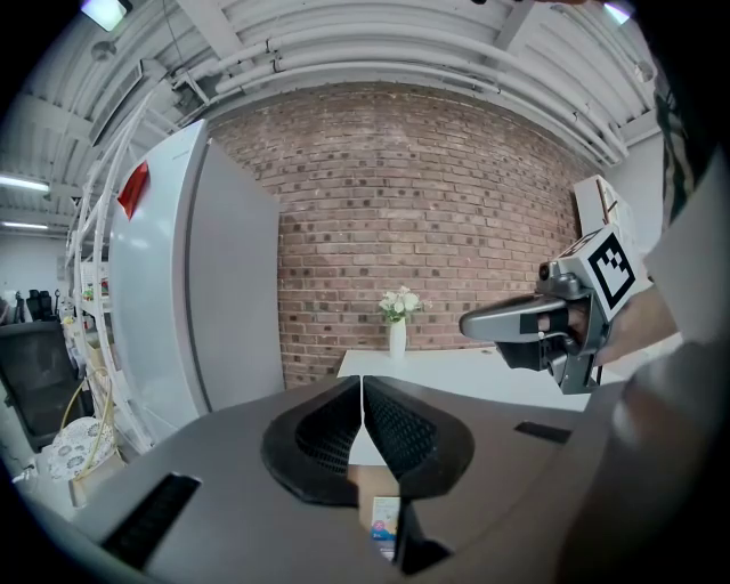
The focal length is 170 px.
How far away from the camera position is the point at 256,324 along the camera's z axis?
24.57 inches

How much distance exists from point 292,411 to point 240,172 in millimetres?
720

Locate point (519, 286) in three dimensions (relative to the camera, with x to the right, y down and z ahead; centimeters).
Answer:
(95.6, -4.6, 85.6)

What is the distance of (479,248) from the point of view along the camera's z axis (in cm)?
84.6

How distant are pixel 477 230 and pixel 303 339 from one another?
3.743ft

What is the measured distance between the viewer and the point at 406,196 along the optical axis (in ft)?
2.736

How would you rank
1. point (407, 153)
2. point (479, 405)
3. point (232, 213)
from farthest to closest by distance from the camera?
1. point (407, 153)
2. point (232, 213)
3. point (479, 405)

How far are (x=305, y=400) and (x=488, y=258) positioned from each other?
1098 millimetres

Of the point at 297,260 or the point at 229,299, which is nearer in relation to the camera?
the point at 229,299

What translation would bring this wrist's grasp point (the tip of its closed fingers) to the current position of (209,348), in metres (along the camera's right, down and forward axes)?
(-0.441, 0.098, 0.263)

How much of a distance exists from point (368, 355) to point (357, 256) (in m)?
0.506

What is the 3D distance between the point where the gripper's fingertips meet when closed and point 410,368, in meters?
0.685

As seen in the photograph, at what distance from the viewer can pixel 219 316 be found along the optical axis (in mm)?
424

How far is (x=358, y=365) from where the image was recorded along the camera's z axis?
73.9cm

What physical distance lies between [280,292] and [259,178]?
721mm

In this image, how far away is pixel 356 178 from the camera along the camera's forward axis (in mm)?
831

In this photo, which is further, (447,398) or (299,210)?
(299,210)

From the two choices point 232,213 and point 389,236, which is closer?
point 232,213

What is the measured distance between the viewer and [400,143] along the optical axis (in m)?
0.810

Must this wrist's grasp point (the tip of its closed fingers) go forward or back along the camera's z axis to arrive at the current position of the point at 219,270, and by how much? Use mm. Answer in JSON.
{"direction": "forward", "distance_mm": 312}

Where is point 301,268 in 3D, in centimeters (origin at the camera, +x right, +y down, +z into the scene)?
(-33.2, -13.5, 87.1)

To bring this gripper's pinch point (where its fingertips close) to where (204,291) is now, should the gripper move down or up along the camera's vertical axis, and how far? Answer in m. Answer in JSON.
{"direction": "up", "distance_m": 0.061}

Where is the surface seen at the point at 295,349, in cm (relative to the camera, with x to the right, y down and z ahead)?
(-38.6, 31.1, 90.5)

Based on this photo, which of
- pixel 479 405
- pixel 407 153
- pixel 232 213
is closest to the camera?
pixel 479 405

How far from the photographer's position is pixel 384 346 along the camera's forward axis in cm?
89.4

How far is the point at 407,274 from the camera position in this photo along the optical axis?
2.833ft

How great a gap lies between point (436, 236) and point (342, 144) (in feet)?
2.507
